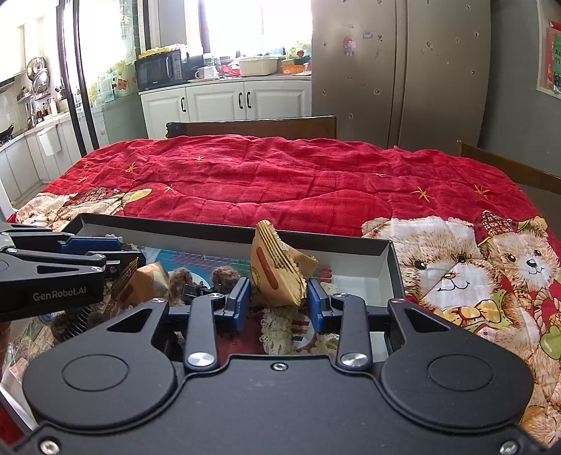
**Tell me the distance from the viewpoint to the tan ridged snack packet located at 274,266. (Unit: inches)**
5.3 inches

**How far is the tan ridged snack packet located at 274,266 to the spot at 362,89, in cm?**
120.9 centimetres

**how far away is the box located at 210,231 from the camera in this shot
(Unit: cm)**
21.5 centimetres

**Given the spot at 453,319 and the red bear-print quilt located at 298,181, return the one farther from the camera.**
The red bear-print quilt located at 298,181

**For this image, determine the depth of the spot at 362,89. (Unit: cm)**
108.0 centimetres

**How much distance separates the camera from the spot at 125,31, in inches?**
57.1 inches

